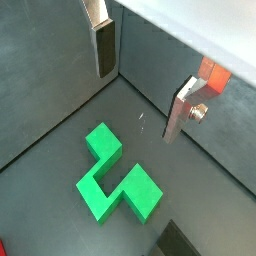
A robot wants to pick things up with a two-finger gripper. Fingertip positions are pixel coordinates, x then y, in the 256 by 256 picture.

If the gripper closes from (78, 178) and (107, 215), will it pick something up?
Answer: No

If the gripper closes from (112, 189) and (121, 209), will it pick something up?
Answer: Yes

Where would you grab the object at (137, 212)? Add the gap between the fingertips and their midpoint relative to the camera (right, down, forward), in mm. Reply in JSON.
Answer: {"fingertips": [[83, 214], [105, 188]], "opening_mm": 50, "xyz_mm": [-53, 95, 277]}

